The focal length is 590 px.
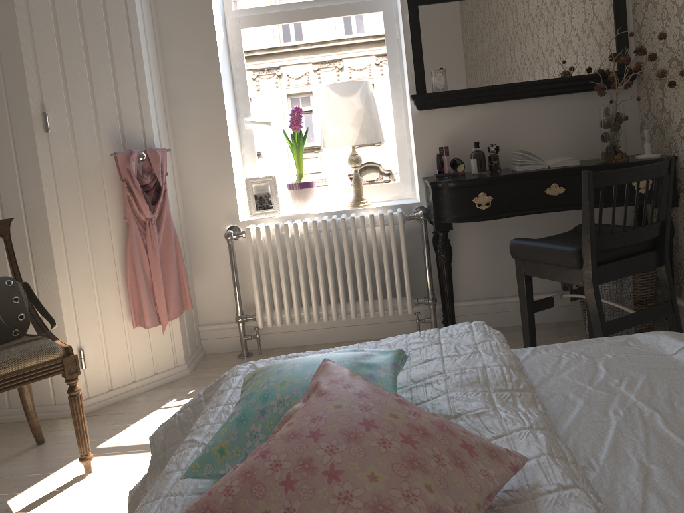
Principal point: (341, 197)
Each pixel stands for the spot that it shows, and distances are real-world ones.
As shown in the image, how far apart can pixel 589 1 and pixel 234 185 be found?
6.58ft

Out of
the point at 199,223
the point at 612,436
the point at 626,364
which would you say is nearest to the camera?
the point at 612,436

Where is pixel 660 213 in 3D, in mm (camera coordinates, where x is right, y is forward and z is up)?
(1168, 2163, -60)

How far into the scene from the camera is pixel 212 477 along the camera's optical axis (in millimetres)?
937

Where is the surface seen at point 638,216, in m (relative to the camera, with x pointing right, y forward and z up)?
(1.47, 2.93, -0.10)

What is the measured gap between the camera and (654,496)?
85 centimetres

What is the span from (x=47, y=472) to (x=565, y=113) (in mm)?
2728

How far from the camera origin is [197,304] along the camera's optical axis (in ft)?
10.3

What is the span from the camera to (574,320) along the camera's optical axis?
3049 millimetres

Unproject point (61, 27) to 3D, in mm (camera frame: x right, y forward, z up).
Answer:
(-1199, 2521, 728)

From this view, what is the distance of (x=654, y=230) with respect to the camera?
2.14 metres

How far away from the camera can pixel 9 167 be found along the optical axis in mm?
2464

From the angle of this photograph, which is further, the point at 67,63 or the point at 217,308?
the point at 217,308

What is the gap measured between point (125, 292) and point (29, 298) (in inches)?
22.4

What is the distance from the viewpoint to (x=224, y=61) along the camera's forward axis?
10.3ft

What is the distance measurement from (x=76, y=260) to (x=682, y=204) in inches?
105

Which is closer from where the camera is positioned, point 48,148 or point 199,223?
point 48,148

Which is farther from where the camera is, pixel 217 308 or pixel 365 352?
pixel 217 308

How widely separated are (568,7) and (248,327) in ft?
7.57

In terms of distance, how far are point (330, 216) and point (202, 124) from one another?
819 mm

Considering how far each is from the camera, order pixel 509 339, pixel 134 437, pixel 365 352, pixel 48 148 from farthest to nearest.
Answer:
pixel 509 339 > pixel 48 148 > pixel 134 437 > pixel 365 352

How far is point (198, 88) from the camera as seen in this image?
305cm

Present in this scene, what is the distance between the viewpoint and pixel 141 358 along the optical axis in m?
2.74
